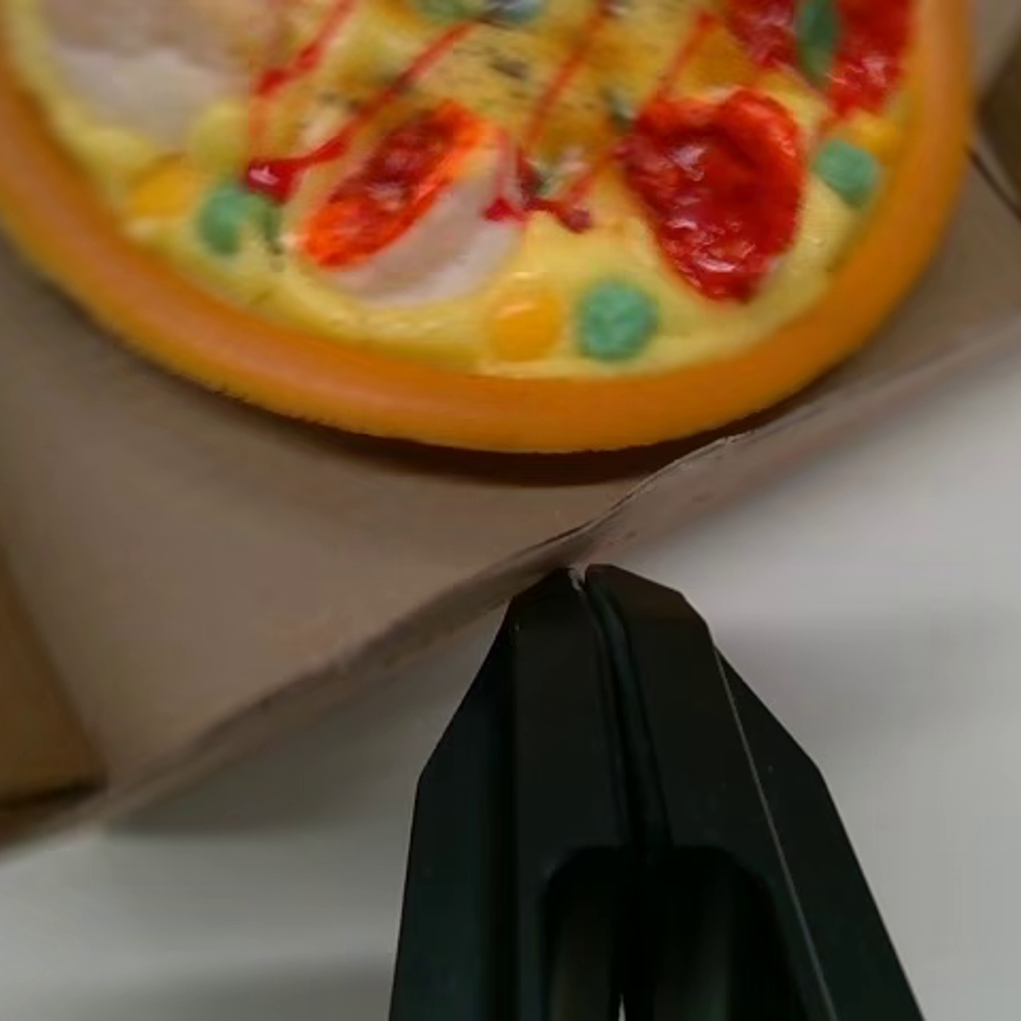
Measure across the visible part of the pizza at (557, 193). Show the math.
Real span ~ 12.0 cm
Opposite edges: (90, 193), (890, 193)
Span in pixels = 890 - 90 = 800 px
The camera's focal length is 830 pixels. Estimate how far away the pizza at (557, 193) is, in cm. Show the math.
Depth = focal length * real span / span in pixels = 830 * 12.0 / 800 = 12.4 cm
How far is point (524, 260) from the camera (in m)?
0.118
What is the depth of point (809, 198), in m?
0.126
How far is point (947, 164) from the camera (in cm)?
13.6
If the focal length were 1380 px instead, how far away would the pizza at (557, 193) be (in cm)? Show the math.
Depth = focal length * real span / span in pixels = 1380 * 12.0 / 800 = 20.7 cm
